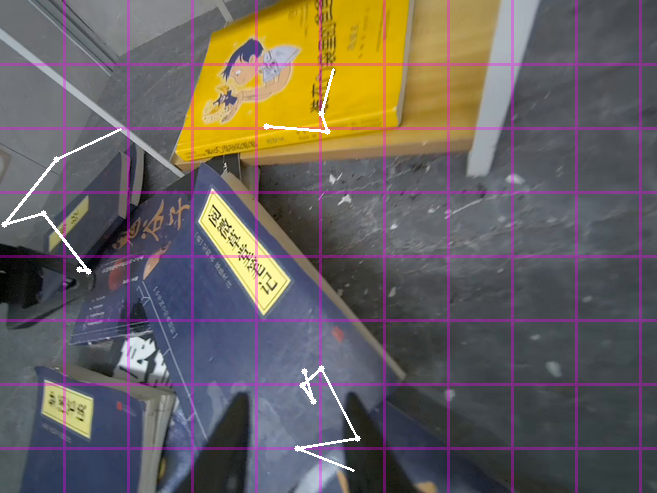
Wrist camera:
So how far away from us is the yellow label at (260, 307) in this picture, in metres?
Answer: Close to 0.174 metres.
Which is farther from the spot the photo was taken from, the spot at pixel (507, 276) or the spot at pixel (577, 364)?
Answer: The more distant is the spot at pixel (507, 276).
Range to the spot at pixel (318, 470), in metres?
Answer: About 0.150 metres.
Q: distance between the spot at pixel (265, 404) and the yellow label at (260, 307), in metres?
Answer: My estimate is 0.053 metres.
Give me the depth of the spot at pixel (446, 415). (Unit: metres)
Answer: The camera is 0.160 metres from the spot at pixel (446, 415).
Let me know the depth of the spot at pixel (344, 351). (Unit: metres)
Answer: Close to 0.149 metres.
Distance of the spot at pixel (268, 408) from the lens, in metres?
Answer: Its depth is about 0.160 metres.
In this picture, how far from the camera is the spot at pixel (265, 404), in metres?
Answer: I'd estimate 0.161 metres.
